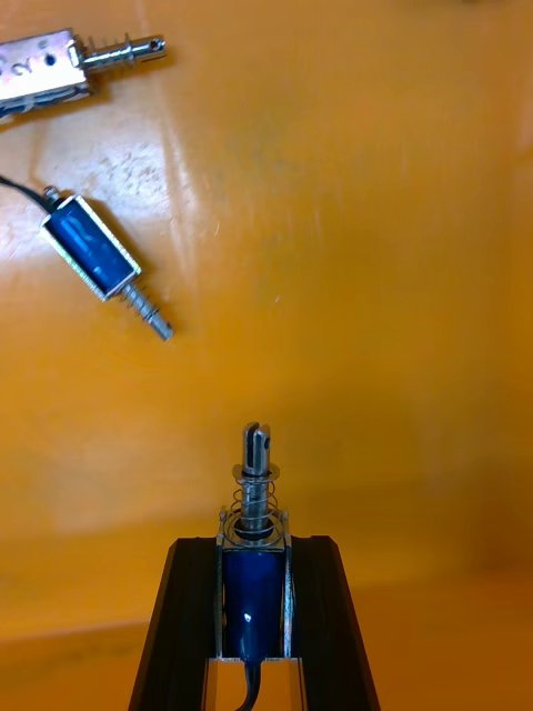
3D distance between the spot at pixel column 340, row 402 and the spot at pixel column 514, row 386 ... 7 centimetres
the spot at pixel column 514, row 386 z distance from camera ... 17 centimetres
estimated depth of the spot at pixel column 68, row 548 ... 18 centimetres
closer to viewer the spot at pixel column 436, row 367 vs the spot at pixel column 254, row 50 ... the spot at pixel column 254, row 50
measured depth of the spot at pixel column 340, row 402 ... 17 centimetres
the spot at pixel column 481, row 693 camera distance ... 15 centimetres
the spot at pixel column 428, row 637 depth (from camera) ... 17 centimetres
